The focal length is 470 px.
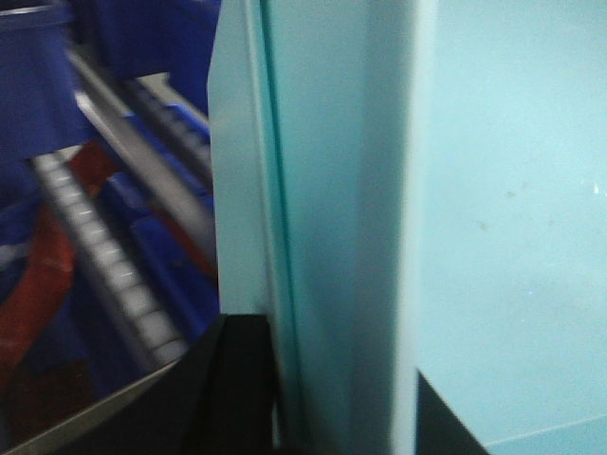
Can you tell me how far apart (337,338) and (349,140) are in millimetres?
32

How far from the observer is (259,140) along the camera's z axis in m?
0.101

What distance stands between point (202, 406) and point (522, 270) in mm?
157

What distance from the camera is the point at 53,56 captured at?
517mm

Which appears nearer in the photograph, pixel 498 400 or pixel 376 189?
pixel 376 189

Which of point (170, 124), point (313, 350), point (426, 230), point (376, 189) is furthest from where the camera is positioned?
point (170, 124)

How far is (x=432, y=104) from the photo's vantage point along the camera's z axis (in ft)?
0.491

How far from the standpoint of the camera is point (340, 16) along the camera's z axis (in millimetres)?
68

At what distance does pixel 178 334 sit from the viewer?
1.369 feet

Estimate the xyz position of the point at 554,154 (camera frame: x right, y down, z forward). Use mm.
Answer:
(103, -21, 185)

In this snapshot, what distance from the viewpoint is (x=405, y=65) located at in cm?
5.5

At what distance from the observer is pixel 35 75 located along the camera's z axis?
0.518 meters

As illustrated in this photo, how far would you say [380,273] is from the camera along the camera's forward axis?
6.3 centimetres

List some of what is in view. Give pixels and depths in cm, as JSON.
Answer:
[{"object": "pale blue bin", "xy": [493, 189], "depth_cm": 17.2}]

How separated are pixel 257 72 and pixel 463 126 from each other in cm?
8.8

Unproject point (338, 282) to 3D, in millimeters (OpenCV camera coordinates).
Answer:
(7, 12, 76)

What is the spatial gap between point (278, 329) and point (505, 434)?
162 millimetres

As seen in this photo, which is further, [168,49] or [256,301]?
[168,49]
